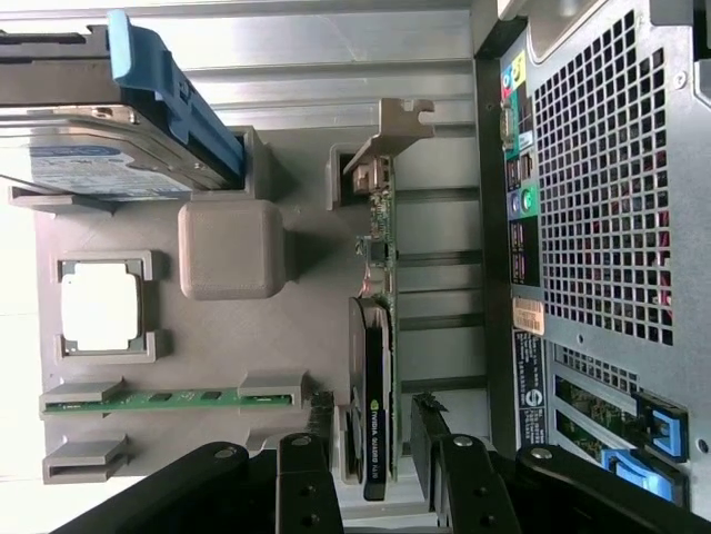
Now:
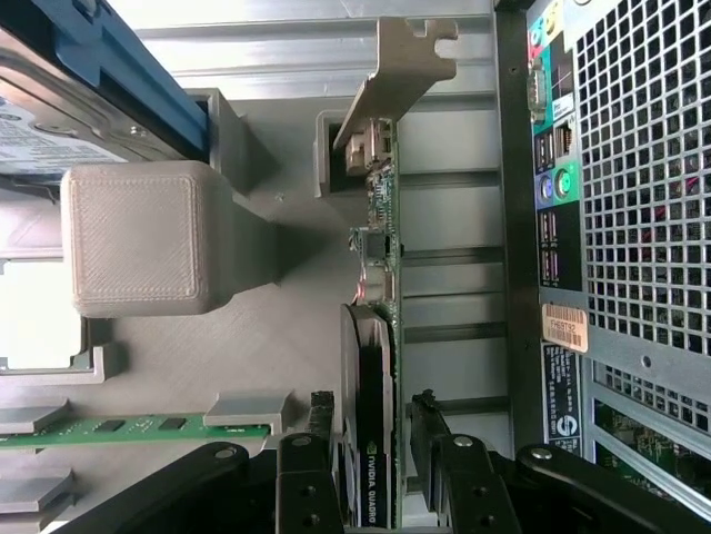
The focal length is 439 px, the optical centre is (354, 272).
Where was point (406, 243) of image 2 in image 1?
[401, 248]
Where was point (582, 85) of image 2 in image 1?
[538, 125]
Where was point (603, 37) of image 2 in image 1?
[552, 91]
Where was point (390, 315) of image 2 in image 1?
[388, 304]
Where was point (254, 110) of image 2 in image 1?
[277, 139]
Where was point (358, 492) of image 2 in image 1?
[364, 441]
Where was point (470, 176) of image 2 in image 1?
[455, 192]
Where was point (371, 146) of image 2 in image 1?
[374, 177]
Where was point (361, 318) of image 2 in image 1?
[367, 307]
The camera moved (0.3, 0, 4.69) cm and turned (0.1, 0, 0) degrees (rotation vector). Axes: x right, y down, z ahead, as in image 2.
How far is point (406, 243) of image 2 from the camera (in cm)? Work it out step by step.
Match in image 1: (401, 248)
Lens distortion: small
With the camera's turn undone = (401, 248) rotated by (-0.1, 0, 0) degrees = (401, 249)
Shift in y = 249 - 243 = 6 px, too small to triangulate
Depth by eye ≈ 22.6 cm
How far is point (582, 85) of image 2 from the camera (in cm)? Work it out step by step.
Match in image 1: (538, 125)
Lens distortion: small
With the camera's turn undone = (538, 125) rotated by (-0.1, 0, 0) degrees = (538, 126)
Shift in x = 538 - 582 = -44 px
Pixels from centre = 538 - 354 = 184 px
Depth = (focal length * move right - pixels from centre * move ahead) / shift = (439 * 0.3 - 184 * 4.69) / (-44) = (131.7 - 862.96) / (-44) = -731.26 / (-44) = 16.6 cm
